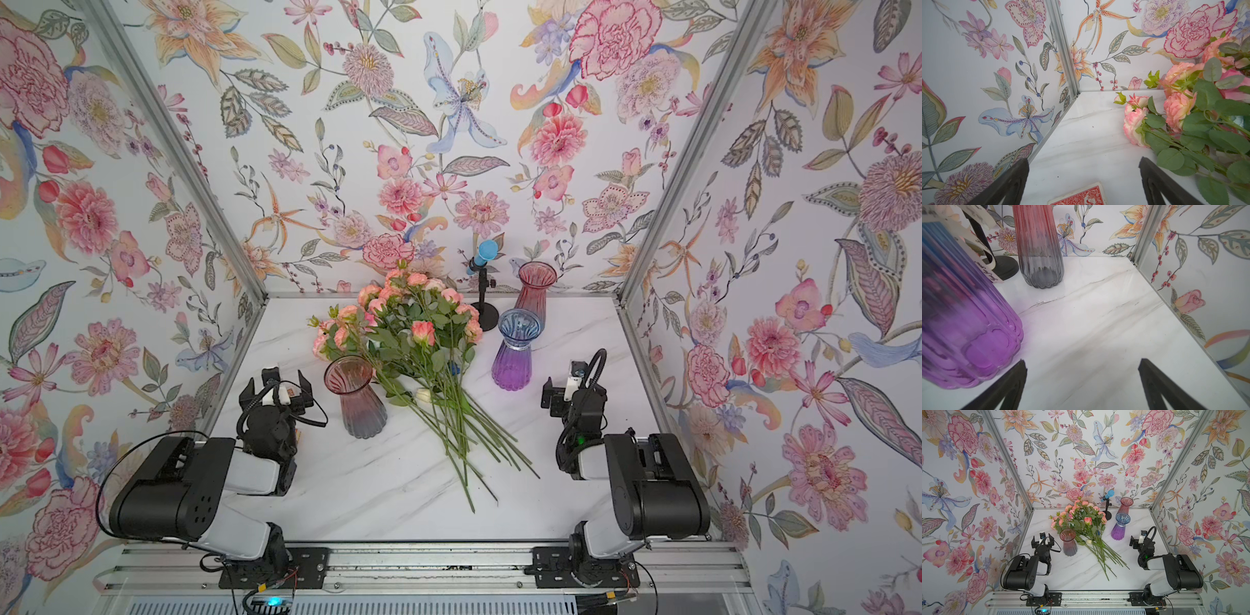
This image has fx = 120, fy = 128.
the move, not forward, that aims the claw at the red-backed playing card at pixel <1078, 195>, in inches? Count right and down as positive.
-0.4, +4.6
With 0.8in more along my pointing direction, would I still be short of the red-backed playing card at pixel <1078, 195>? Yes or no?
Yes
